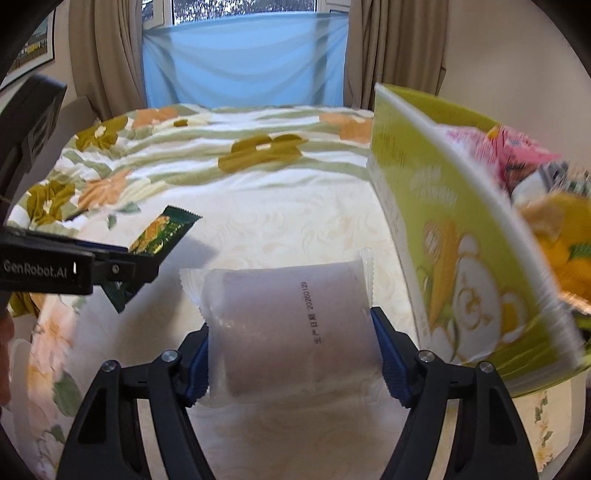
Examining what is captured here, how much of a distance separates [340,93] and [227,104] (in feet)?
2.31

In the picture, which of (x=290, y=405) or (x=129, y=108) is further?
(x=129, y=108)

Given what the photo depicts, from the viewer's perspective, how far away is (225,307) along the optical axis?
92 mm

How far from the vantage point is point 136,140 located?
0.74 m

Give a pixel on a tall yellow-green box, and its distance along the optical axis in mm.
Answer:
[462, 259], 96 mm

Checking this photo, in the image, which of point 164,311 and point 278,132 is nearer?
point 164,311

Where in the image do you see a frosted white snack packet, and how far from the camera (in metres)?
(281, 295), 0.095 metres

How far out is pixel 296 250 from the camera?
0.670ft

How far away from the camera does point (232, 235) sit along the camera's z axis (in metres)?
0.21

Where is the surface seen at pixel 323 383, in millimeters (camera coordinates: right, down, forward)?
(11, 55, 83)

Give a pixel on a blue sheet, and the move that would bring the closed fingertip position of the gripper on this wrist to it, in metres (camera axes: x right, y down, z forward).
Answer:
[244,67], offset (-0.314, -1.130, 0.852)

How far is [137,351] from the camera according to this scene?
5.36 inches

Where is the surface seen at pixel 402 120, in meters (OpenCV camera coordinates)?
(0.085, -0.106, 0.147)

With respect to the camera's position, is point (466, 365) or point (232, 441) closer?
point (466, 365)

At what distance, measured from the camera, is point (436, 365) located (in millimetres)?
62

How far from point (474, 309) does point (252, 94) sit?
1483 mm

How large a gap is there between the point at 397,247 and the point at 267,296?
150 millimetres

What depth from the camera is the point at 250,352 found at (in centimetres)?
8.1

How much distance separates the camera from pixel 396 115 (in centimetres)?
15.6

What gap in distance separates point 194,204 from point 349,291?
0.22 m
